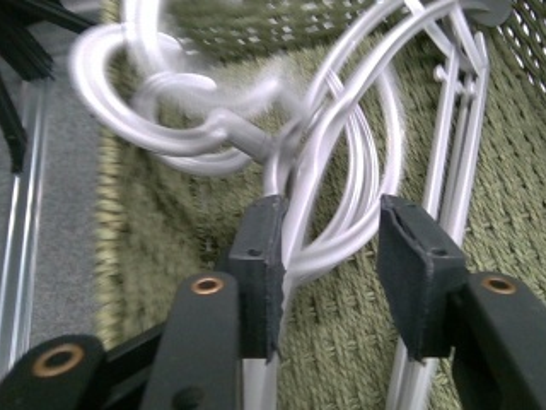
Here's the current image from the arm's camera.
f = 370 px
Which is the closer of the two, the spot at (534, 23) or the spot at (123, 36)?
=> The spot at (123, 36)
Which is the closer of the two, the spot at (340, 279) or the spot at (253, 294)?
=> The spot at (253, 294)
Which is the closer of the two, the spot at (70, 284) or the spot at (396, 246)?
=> The spot at (396, 246)
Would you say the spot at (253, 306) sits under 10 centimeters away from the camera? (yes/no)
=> Yes
